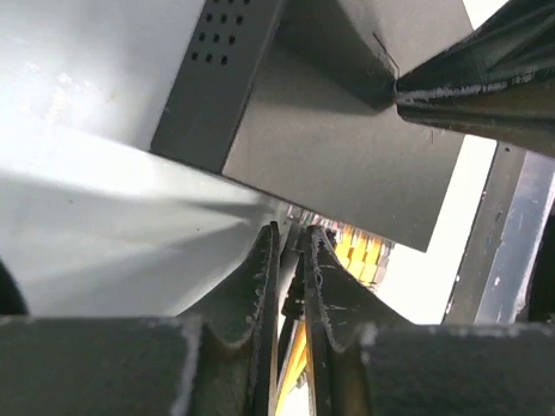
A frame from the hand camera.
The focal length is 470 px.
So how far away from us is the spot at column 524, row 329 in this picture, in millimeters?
around 34 mm
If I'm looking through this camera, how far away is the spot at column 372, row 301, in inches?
around 3.5 in
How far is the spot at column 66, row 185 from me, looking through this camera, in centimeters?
around 10.1 cm
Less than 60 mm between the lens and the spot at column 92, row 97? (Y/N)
N
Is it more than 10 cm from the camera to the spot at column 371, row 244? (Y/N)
Y
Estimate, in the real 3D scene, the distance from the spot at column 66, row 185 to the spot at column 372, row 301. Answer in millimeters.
around 68 mm
